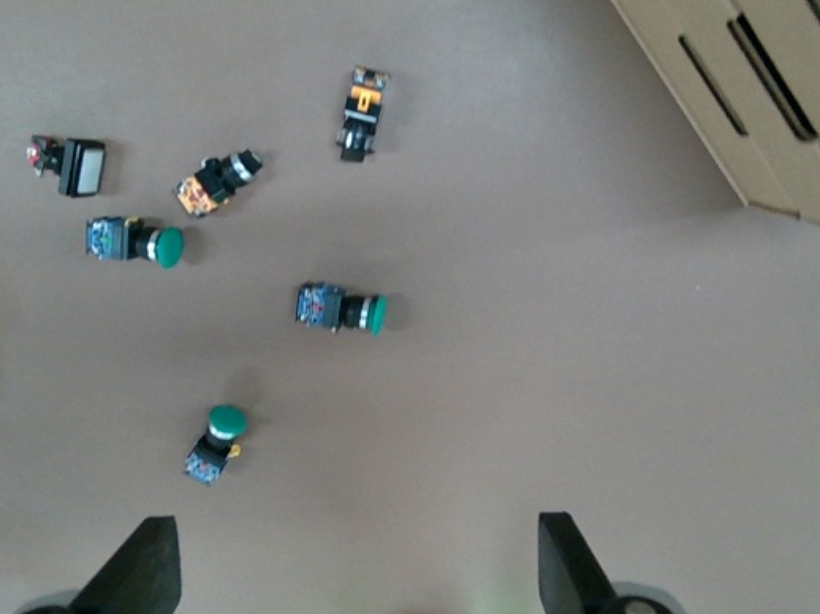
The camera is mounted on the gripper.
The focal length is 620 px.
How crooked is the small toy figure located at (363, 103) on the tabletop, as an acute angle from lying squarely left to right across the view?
Around 73°
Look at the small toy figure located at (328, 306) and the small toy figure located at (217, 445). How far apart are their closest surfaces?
Around 0.12 metres
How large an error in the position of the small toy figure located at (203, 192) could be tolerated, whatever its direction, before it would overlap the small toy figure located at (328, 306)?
Around 0.10 metres
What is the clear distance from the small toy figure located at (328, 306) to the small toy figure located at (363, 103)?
Around 0.11 metres
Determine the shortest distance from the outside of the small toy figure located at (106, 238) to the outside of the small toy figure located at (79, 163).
Around 0.02 metres
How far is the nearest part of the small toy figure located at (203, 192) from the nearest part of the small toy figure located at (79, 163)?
Around 0.07 metres
